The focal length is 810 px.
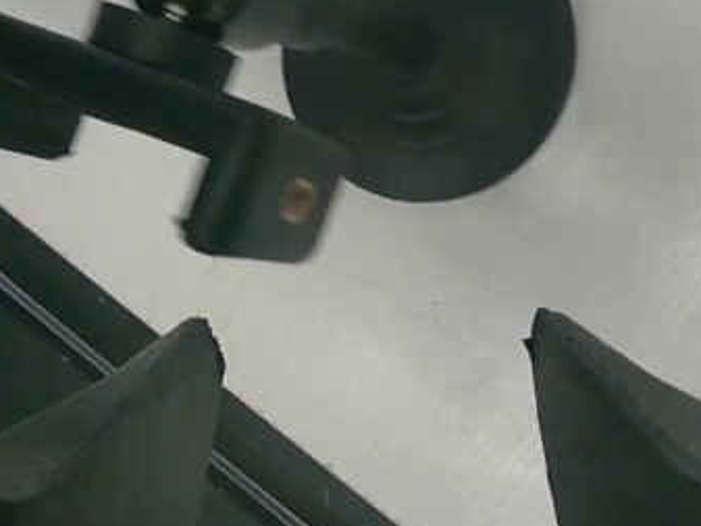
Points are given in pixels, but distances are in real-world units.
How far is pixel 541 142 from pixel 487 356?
85mm

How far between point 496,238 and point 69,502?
0.243m

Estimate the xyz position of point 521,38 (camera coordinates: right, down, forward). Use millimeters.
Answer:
(61, -80, 285)

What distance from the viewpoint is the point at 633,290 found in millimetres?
293

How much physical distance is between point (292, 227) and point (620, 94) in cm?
18.9

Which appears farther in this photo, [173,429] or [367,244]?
[367,244]

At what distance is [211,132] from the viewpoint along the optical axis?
0.408 ft

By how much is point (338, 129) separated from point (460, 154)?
1.91 inches

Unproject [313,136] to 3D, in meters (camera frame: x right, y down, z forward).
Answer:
(-0.006, -0.021, 0.135)

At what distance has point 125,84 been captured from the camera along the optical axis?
0.131m

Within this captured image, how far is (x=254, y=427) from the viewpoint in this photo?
35.3 cm

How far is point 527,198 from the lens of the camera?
0.301 meters

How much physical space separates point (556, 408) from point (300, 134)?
6.0 cm

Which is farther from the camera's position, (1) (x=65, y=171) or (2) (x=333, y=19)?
(1) (x=65, y=171)

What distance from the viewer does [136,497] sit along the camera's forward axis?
10.1cm

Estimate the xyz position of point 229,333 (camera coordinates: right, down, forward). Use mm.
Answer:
(-51, 30, 349)

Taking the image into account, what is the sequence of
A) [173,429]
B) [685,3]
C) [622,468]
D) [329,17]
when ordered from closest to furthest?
[622,468], [173,429], [329,17], [685,3]

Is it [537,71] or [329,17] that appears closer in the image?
[329,17]

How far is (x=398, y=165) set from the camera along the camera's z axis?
0.303 meters

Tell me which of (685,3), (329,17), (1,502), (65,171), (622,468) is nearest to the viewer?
(1,502)

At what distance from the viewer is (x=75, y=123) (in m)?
0.170

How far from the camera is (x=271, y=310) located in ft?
1.120

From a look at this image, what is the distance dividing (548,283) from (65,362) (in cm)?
22.1
